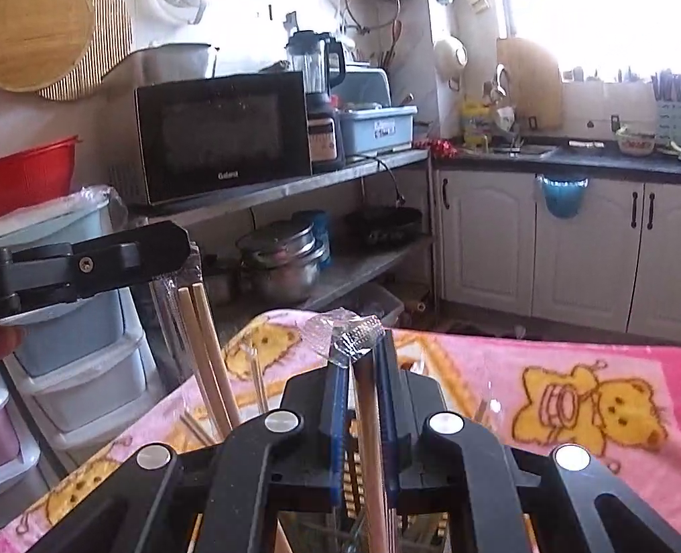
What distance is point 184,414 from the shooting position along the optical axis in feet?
1.794

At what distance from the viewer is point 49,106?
82.7 centimetres

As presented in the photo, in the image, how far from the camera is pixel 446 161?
155.3 cm

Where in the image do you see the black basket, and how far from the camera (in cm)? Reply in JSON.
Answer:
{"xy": [358, 550], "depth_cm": 25.9}

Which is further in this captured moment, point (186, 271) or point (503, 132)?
point (503, 132)

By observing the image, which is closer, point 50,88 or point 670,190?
point 50,88

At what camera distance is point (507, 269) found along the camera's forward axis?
1.545m

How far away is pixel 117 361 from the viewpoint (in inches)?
31.86

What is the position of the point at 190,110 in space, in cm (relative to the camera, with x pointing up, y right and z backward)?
(34.8, -32.7, -78.7)

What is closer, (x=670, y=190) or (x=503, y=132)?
(x=670, y=190)

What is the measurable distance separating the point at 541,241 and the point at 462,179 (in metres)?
0.395

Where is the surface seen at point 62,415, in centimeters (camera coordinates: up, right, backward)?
(-32.9, -63.3, -74.0)

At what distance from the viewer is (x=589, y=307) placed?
1.366 metres

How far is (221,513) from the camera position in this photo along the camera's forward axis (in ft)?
0.190

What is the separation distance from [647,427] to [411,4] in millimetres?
1898

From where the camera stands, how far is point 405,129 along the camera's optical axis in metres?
1.503

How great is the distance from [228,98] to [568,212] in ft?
3.719

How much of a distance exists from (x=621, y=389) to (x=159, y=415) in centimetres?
66.3

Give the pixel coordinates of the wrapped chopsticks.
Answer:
(379, 470)
